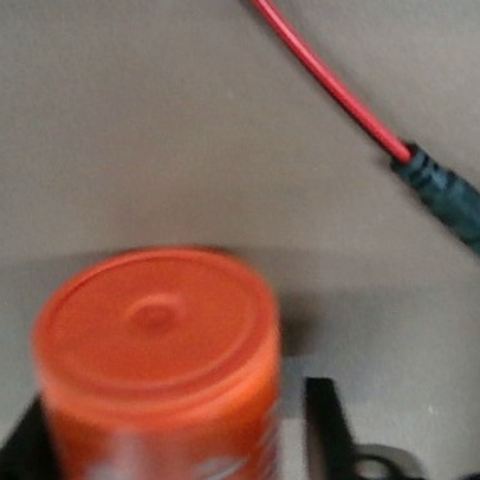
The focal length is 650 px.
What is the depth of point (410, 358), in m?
0.160
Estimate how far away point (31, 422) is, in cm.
13.6
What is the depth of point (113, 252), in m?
0.143
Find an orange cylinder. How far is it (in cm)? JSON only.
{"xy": [156, 344], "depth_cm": 12.1}
